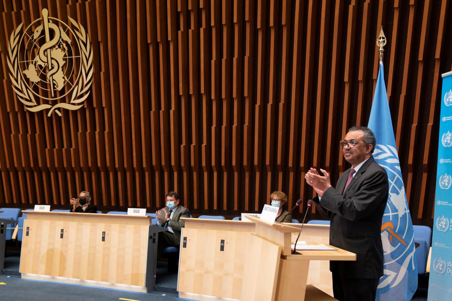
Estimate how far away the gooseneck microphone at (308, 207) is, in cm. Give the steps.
Edge pixels: (310, 199), (293, 254)
Actual size parallel to the image plane ≈ 29.3 cm
Apparent size = √((310 - 293)² + (254 - 199)²) = 58 px
Focal length ≈ 420 px
Depth = focal length × actual size / apparent size = 420 × 29.3 / 58 = 212.2 cm
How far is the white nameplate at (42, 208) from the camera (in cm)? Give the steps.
Edge pixels: (34, 208), (50, 208)
Actual size parallel to the image plane ≈ 21.7 cm
Apparent size = 50 - 34 = 16 px
Depth = focal length × actual size / apparent size = 420 × 21.7 / 16 = 569.6 cm
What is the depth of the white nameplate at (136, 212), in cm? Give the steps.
Edge pixels: (127, 211), (146, 212)
Actual size parallel to the image plane ≈ 22.5 cm
Apparent size = √((146 - 127)² + (212 - 211)²) = 19 px
Depth = focal length × actual size / apparent size = 420 × 22.5 / 19 = 497.4 cm
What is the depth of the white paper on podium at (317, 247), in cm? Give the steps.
Edge pixels: (291, 247), (334, 247)
Actual size parallel to the image plane ≈ 23.7 cm
Apparent size = 334 - 291 = 43 px
Depth = focal length × actual size / apparent size = 420 × 23.7 / 43 = 231.5 cm
